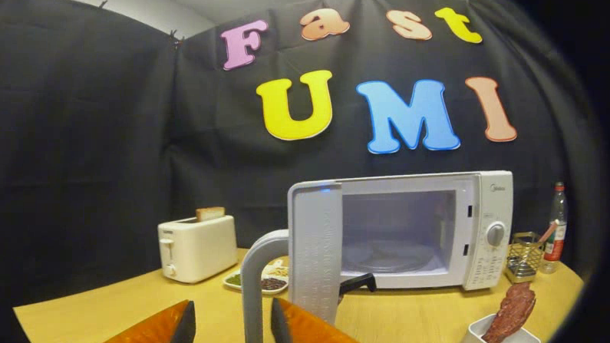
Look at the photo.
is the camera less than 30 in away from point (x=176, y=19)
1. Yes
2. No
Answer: 2.
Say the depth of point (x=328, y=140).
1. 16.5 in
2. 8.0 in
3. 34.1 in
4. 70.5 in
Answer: 3.
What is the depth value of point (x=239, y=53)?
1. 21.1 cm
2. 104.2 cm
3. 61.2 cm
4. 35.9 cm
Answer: 2.
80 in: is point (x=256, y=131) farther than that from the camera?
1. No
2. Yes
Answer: 1.
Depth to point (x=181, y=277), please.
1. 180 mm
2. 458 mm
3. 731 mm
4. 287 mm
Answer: 2.
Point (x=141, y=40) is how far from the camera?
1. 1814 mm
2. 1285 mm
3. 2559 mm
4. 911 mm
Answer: 4.
